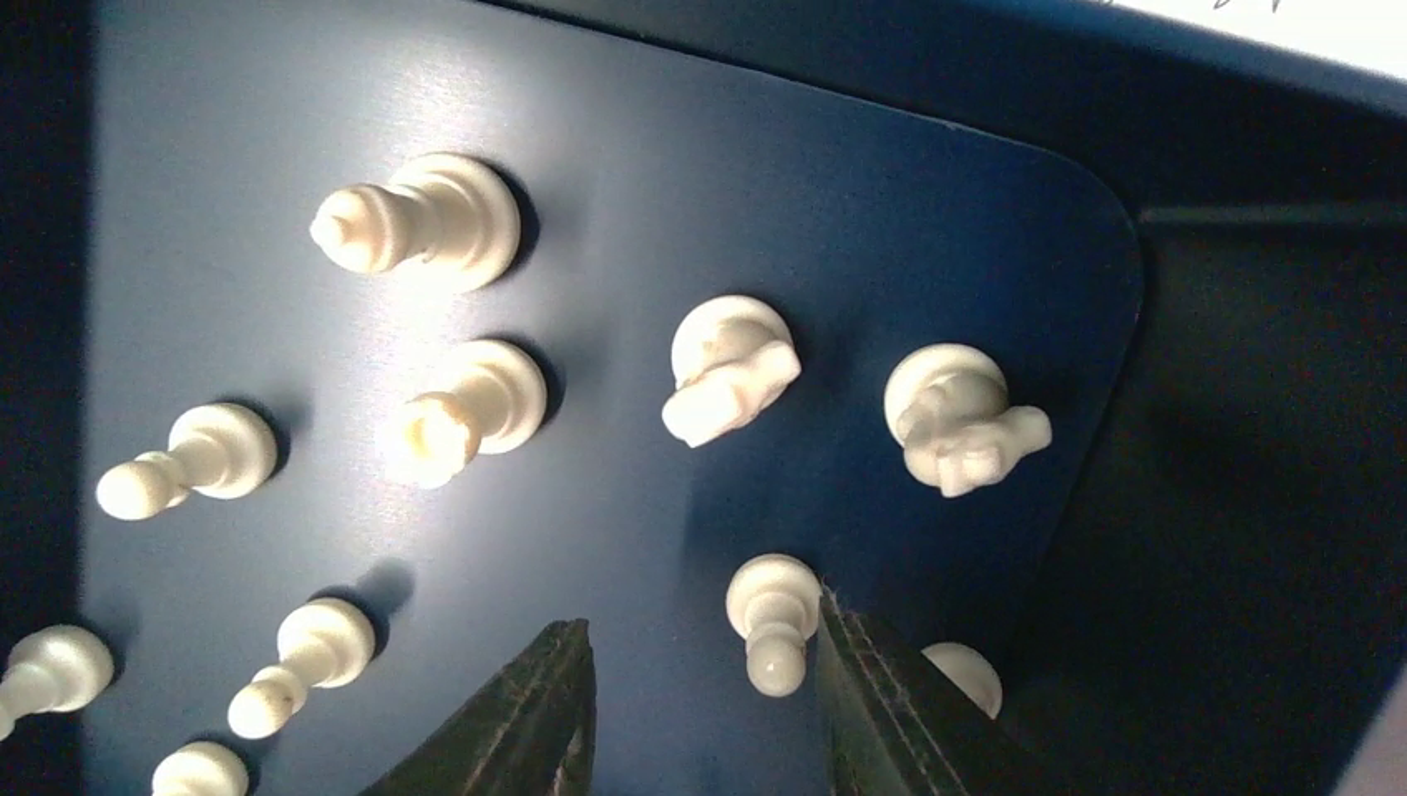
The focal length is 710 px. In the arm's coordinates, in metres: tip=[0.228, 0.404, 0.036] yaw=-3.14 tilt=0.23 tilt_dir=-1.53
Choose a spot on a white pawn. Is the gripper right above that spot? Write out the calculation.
White pawn: pixel (324, 630)
Going straight down, the gripper lands at: (723, 588)
Offset right in the image: about -0.068 m
Offset up in the image: about -0.008 m
Image right, in the arm's axes = (cos(yaw), sin(yaw)) = (cos(-3.14), sin(-3.14)) = (-1.000, -0.002)
Image up, in the arm's axes = (-sin(yaw), cos(yaw)) = (0.002, -1.000)
Move = offset right * image right + offset up * image up = -0.068 * (-1.000, -0.002) + (-0.008) * (0.002, -1.000) = (0.068, 0.008) m
Goal = tip + move = (0.228, 0.404) + (0.068, 0.008) = (0.296, 0.412) m
Distance to move = sqrt(0.068^2 + 0.008^2) = 0.068 m
Lined up (within 0.02 m)? 0.068 >= 0.02, so no
